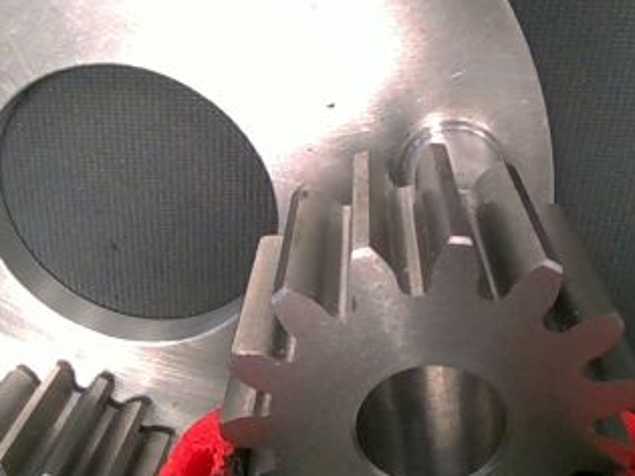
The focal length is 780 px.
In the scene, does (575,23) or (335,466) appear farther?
(575,23)

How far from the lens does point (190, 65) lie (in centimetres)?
11.7

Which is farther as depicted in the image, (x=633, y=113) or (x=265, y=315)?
(x=633, y=113)

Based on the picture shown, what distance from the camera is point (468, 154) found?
112 mm

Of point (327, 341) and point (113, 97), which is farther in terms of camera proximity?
point (113, 97)

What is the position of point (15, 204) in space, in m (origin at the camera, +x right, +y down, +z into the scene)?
(-0.053, -0.006, 0.139)

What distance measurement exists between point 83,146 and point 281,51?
0.132ft

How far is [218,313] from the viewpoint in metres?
0.14

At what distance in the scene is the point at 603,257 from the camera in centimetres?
13.1

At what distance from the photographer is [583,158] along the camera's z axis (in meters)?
0.12

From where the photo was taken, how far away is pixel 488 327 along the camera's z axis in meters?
0.07

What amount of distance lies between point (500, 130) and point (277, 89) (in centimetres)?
3.4

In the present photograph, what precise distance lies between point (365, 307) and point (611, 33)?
0.226 ft

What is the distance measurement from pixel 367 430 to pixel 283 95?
0.185 feet

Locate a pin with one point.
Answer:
[458,146]

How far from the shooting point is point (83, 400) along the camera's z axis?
0.14 metres

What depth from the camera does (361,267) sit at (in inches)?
2.77

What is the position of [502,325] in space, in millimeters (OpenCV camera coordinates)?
(17, 8, 71)
